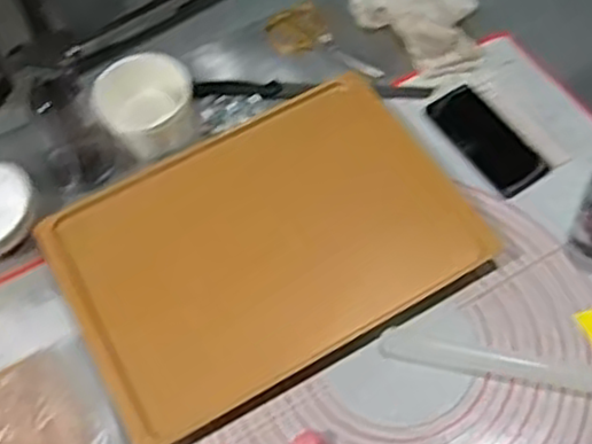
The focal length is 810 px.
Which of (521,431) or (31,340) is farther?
(31,340)

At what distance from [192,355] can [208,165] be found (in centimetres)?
24.0

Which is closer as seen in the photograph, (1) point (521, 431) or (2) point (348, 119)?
(1) point (521, 431)

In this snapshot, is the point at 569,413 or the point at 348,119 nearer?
the point at 569,413

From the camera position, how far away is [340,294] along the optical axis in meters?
0.90

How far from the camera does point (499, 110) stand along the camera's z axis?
1009 millimetres

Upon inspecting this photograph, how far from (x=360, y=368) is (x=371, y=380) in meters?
0.02

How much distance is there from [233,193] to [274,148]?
75mm

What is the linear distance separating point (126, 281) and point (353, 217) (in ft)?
0.87

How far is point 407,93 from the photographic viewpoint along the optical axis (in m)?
1.03

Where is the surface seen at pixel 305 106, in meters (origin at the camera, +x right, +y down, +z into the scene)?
(0.012, -0.143, 1.003)

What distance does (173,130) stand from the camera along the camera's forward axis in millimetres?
1013

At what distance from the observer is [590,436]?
789 millimetres

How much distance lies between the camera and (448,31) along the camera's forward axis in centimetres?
101.5

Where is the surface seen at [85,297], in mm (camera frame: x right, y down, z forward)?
(-230, 82, 894)

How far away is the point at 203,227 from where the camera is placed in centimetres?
94.6

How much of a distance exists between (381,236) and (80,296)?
33.8 centimetres

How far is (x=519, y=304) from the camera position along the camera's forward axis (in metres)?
0.87

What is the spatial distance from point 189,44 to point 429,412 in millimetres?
1819

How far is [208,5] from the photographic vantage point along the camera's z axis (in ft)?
7.71

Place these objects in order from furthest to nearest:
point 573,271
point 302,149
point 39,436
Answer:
point 302,149 > point 573,271 > point 39,436

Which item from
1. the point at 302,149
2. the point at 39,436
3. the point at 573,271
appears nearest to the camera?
the point at 39,436

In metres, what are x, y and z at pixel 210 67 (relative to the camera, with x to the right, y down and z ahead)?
(-0.258, -0.468, 2.451)
